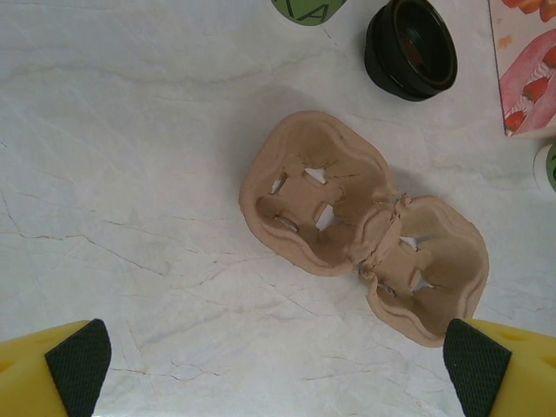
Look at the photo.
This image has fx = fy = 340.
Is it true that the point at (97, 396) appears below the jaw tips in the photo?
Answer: yes
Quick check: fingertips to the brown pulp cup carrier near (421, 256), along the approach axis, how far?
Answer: 7.4 in
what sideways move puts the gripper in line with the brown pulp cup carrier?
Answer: 5.3 in to the right
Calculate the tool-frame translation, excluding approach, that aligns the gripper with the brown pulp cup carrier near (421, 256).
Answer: 5.3 in to the right, then 3.9 in down
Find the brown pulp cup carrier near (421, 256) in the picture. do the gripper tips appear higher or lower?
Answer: lower
